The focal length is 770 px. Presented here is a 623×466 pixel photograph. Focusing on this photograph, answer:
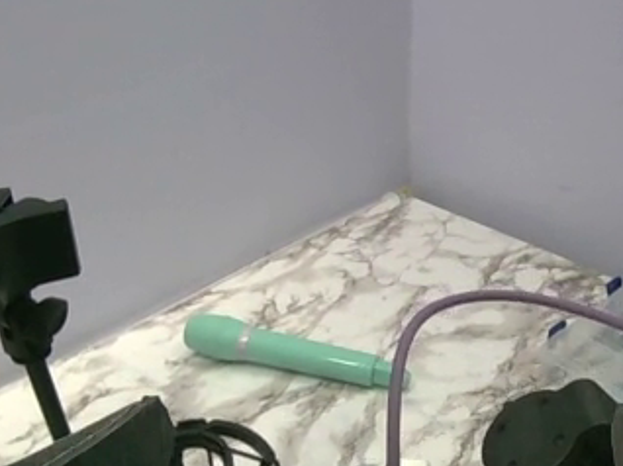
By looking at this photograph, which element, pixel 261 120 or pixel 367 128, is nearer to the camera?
pixel 261 120

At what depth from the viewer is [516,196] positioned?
1.024 metres

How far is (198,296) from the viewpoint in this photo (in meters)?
0.923

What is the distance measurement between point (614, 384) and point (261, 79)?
513 mm

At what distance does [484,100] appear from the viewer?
1010mm

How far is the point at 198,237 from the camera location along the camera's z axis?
920 millimetres

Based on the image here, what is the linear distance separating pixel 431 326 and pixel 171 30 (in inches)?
15.85

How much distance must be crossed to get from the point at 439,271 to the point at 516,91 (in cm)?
24.8

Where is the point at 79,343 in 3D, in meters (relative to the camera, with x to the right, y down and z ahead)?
(-0.243, 0.119, 0.848)

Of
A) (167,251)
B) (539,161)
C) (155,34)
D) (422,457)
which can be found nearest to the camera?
(422,457)

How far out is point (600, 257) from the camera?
0.952 metres

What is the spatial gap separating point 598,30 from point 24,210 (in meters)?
0.671

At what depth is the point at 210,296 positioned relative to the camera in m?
0.920

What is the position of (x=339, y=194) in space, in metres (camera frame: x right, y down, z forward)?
(0.041, -0.051, 1.069)

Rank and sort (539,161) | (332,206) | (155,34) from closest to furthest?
(155,34), (539,161), (332,206)

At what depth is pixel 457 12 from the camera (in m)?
0.993

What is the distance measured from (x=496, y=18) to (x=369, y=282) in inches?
14.17

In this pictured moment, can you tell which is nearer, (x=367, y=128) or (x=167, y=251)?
(x=167, y=251)

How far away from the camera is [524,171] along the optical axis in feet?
3.285

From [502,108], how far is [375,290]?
11.72 inches

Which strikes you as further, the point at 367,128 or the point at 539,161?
the point at 367,128

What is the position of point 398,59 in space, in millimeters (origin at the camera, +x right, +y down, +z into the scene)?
(120, -231, 1060)

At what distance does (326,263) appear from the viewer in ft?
3.181
